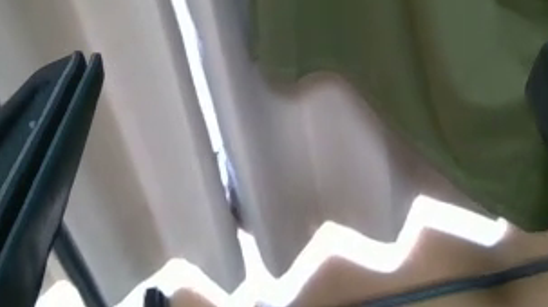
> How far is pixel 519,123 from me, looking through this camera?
Around 17.7 in.
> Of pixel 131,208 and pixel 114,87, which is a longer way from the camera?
Pixel 131,208, by depth.
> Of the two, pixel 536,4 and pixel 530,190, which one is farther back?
Pixel 530,190 sits farther back.
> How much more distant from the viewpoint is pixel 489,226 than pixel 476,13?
Just about 22.5 in.
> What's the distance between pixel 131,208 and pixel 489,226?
Around 22.7 in, point to point.
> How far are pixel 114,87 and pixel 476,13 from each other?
Just about 18.8 in.
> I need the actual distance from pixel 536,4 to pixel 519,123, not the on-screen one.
Around 3.9 in.
